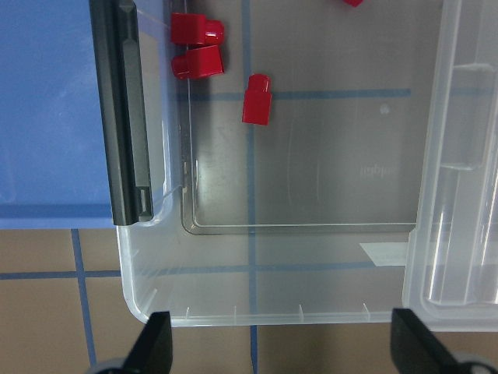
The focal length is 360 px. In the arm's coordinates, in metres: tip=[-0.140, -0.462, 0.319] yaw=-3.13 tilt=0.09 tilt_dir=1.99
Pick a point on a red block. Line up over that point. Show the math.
Red block: pixel (258, 97)
Where the gripper would land: (252, 183)
Offset right in the picture: about 0.008 m
Offset up in the picture: about 0.109 m
Picture right, in the arm's axes = (cos(yaw), sin(yaw)) = (cos(-3.13), sin(-3.13)) = (-1.000, -0.012)
Picture up, in the arm's axes = (-sin(yaw), cos(yaw)) = (0.012, -1.000)
Move = offset right * picture right + offset up * picture up = 0.008 * (-1.000, -0.012) + 0.109 * (0.012, -1.000) = (-0.007, -0.109) m
New position = tip + move = (-0.140, -0.462) + (-0.007, -0.109) = (-0.147, -0.571) m
Length of the move = sqrt((-0.007)^2 + (-0.109)^2) = 0.109 m
Lined up before moving (within 0.02 m)? 0.109 >= 0.02, so no
